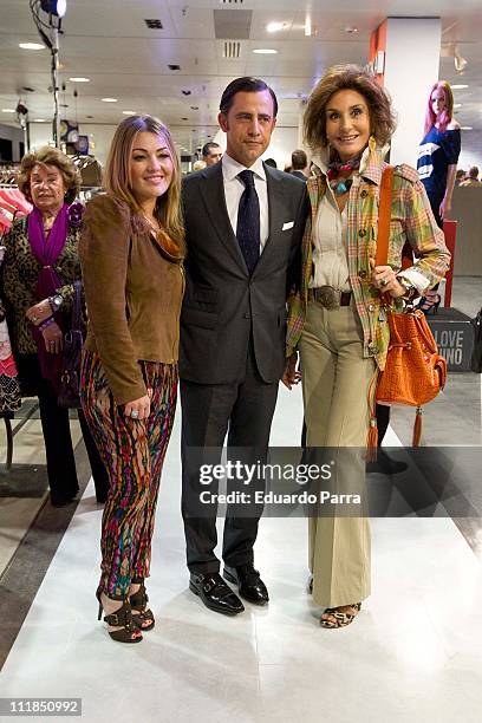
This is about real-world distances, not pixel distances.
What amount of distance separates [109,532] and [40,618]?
1.42ft

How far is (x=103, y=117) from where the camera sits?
718 inches

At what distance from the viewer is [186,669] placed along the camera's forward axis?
2309 millimetres

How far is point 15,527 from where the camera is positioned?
329 centimetres

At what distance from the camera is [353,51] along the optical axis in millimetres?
9336

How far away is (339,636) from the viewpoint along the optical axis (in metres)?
2.50

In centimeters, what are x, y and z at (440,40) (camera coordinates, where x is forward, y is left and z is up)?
(783, -197, 317)

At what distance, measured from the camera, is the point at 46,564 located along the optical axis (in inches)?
117

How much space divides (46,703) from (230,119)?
5.67 ft

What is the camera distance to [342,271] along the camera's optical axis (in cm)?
240

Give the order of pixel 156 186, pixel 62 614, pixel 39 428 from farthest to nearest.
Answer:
1. pixel 39 428
2. pixel 62 614
3. pixel 156 186

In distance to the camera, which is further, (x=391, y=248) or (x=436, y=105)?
(x=436, y=105)

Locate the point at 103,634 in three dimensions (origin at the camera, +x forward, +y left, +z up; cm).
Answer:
(248, 43, -85)

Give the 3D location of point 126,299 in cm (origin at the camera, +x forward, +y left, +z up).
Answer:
(219, 31, 17)

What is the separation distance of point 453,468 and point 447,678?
188cm

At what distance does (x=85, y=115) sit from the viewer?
17.7 m

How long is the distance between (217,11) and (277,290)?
211 inches

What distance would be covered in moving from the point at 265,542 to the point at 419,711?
3.62 feet

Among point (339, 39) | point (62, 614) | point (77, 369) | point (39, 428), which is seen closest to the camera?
point (62, 614)

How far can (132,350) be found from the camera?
2152 mm

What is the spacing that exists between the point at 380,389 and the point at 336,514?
1.39 feet

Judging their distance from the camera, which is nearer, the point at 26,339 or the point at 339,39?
the point at 26,339
